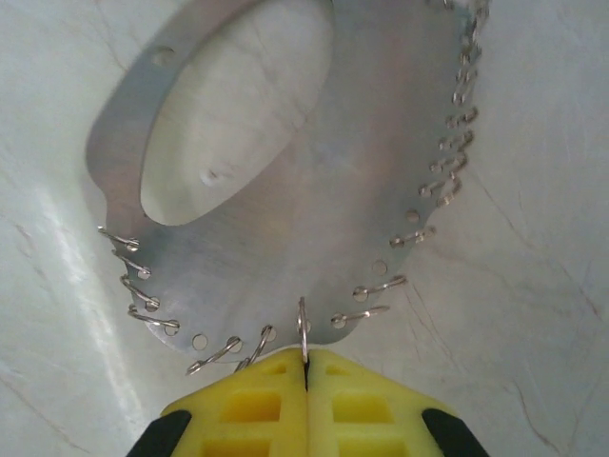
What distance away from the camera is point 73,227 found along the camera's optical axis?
0.137m

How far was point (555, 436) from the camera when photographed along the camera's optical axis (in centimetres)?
14.0

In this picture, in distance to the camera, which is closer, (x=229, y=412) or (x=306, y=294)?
(x=229, y=412)

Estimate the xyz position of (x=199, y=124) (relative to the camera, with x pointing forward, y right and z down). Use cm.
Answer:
(14.5, -3.9, -4.1)

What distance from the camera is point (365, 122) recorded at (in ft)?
0.480

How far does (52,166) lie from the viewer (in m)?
0.139

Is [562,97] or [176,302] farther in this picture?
[562,97]

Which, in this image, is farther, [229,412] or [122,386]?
[122,386]

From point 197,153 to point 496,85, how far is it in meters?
0.128

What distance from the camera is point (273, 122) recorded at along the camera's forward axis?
148mm

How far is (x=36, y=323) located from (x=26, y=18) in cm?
11.7

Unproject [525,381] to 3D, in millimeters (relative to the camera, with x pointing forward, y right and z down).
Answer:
(142, 87, 58)

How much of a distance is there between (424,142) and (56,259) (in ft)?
0.475

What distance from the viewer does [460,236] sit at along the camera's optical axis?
14.8 centimetres

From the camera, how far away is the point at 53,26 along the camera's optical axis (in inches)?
5.74

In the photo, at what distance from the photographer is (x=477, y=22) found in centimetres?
16.0

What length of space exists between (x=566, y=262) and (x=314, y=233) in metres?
0.104
